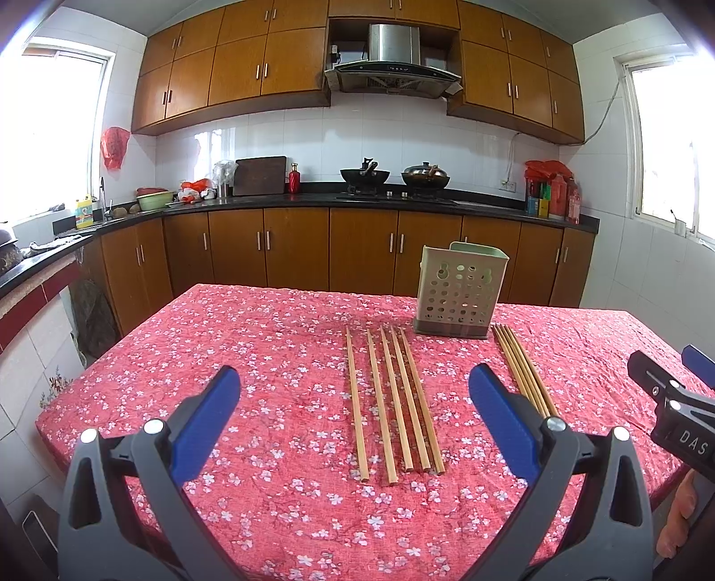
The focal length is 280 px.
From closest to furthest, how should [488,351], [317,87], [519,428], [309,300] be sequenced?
[519,428] < [488,351] < [309,300] < [317,87]

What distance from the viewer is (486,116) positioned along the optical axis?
59.20 inches

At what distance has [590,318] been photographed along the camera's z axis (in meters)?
0.480

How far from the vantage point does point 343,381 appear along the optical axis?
12.32 inches

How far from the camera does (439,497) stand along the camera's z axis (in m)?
0.170

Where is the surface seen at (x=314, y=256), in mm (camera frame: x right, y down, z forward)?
(-232, -198, 1506)

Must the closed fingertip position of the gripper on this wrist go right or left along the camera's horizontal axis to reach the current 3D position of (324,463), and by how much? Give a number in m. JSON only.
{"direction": "left", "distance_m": 0.028}

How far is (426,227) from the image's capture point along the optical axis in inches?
56.63

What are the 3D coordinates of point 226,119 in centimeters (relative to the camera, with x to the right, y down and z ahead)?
(-102.1, -135.5, 166.4)

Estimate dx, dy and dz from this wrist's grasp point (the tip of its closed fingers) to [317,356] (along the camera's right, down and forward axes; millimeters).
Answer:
(-51, 51, 227)

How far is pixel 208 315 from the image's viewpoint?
43.9cm

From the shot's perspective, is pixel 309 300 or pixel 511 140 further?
pixel 511 140

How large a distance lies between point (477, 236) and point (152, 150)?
265.8 cm

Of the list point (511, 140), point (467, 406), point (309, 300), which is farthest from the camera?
point (511, 140)

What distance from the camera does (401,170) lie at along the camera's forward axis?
1820 millimetres

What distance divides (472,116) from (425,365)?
78.01 inches

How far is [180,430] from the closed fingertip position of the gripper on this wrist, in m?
0.086

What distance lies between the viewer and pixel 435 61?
1.481 metres

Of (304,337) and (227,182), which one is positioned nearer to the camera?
(304,337)

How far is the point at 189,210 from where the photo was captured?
4.593ft

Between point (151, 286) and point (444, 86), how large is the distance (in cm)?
225.7

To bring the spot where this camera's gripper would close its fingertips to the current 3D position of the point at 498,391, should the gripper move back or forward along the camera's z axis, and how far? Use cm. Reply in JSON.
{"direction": "back", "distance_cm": 4.7}

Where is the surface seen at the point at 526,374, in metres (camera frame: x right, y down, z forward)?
(0.230, 0.112, 0.309)

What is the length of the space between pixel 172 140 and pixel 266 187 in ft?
3.563

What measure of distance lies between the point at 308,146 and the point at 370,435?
1.967 meters

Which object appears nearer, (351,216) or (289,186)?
(351,216)

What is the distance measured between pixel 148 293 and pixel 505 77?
2691 millimetres
